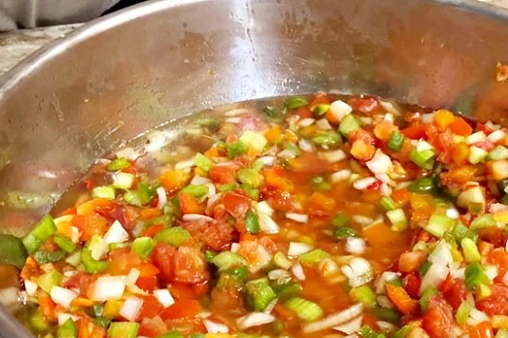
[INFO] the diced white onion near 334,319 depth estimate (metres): 0.579
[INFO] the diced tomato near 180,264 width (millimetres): 18
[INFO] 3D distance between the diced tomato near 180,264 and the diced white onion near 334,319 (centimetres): 8.1
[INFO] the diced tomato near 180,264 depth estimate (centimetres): 59.5
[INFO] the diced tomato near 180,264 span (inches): 1.1
